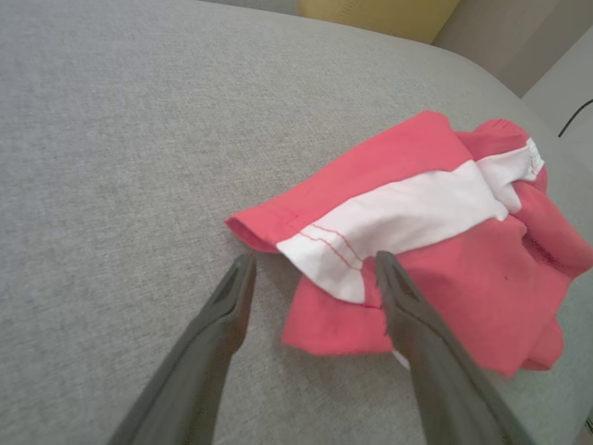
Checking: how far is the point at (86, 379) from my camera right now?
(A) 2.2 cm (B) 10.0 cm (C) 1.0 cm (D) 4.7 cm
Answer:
B
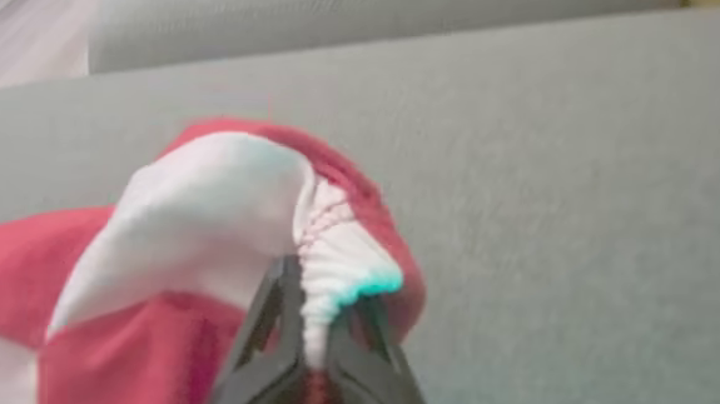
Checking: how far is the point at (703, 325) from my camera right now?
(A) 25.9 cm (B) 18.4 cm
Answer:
B
